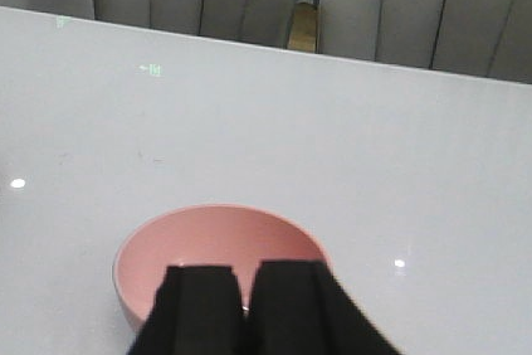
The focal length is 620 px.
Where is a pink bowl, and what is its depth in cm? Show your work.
Pixel: (230, 236)
Opposite edges: (113, 279), (310, 235)
Apparent size = √((310 − 113)² + (279 − 235)²) = 202 px
Physical size ≈ 13.2 cm
Depth = focal length × physical size / apparent size = 620 × 13.2 / 202 = 40.5 cm
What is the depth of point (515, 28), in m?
1.191
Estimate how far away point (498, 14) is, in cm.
121.5
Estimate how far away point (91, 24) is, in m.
1.009
